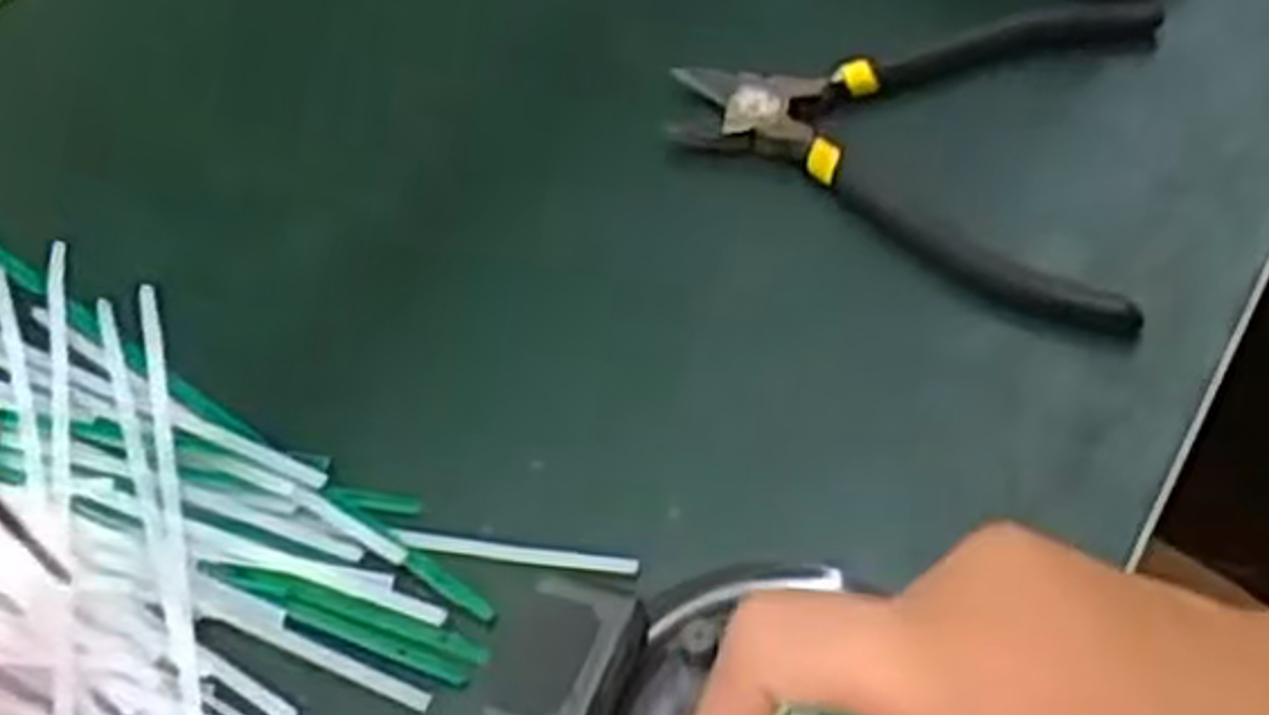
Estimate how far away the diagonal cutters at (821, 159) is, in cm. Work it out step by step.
Opposite edges: (671, 72), (1138, 336)
Real size ≈ 15.7 cm
Apparent size = √((1138 − 671)² + (336 − 72)²) = 536 px
Focal length ≈ 1590 px
Distance from the camera = focal length × real size ÷ apparent size = 1590 × 15.7 ÷ 536 = 46.6 cm
